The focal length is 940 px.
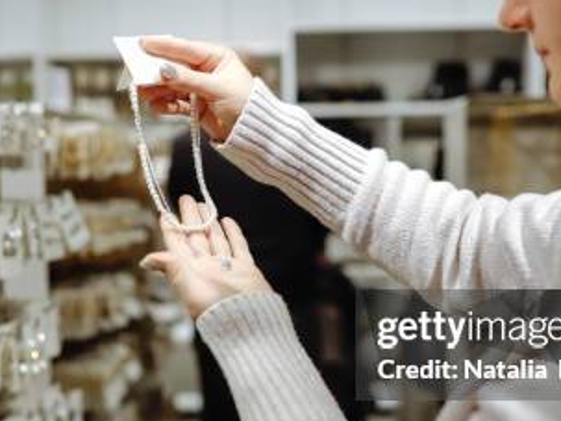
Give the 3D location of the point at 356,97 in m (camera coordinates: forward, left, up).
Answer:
(3.43, -0.28, 0.41)

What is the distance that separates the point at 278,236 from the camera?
1.41 meters

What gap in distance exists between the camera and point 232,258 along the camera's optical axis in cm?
76

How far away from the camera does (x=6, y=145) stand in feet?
4.24

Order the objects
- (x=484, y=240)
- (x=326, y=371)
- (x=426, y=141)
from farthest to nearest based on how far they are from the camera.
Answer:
(x=426, y=141)
(x=326, y=371)
(x=484, y=240)

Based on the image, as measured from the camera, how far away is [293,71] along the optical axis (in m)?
3.66

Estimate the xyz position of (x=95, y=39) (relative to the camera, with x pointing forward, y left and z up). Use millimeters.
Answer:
(3766, 748, 688)

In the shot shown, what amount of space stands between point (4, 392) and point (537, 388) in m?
0.89

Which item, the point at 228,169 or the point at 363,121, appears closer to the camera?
the point at 228,169

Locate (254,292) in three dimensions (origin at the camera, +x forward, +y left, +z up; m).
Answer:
(0.71, 0.02, -0.06)

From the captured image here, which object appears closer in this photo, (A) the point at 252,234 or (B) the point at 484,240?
(B) the point at 484,240

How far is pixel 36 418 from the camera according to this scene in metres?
1.37

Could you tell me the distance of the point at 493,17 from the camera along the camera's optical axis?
3.70m

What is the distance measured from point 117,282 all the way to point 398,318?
139 cm

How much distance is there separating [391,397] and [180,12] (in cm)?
312

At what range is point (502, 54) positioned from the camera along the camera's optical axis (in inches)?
151

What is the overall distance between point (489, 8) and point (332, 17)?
62 cm

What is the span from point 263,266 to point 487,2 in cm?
280

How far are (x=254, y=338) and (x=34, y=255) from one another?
0.79m

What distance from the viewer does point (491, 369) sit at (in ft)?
2.11

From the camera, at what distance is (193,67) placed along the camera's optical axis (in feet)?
3.06

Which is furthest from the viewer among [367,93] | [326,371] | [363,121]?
[367,93]
